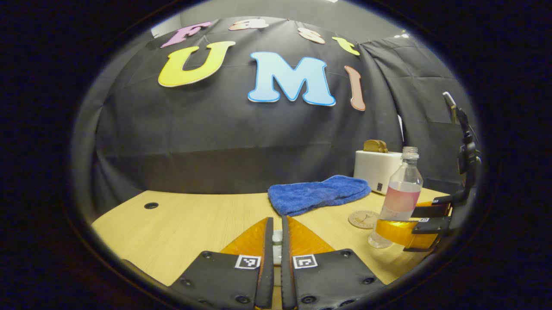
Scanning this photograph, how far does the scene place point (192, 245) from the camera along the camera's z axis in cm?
18.2

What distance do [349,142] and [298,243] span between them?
0.627 m

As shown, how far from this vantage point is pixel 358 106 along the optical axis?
585 mm

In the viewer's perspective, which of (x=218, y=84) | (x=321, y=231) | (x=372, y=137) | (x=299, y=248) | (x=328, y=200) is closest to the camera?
(x=299, y=248)

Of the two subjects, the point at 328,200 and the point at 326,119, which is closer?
the point at 328,200

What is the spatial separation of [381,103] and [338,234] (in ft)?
3.025

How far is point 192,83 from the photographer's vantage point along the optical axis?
397mm

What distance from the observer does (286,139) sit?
518 millimetres

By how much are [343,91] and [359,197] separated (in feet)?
1.843

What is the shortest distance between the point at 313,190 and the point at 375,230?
0.855 ft

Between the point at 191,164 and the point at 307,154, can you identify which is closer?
the point at 191,164

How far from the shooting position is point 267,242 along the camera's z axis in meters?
0.088

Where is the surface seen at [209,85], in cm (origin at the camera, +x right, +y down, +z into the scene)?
(-26.0, -33.1, 42.0)

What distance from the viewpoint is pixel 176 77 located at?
358mm

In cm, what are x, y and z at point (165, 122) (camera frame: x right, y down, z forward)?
(-42.4, -16.2, 38.7)

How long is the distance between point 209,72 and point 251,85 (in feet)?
0.634

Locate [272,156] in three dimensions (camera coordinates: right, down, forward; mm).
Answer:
(-13, -14, 512)

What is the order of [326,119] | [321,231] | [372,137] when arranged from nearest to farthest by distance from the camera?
1. [321,231]
2. [326,119]
3. [372,137]

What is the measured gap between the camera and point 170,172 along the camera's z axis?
42.2 cm

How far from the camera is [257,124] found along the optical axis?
0.485 m

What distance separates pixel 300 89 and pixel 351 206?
1.771 ft

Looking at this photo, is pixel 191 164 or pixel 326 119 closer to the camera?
pixel 191 164

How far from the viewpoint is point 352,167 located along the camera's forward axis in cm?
61.1
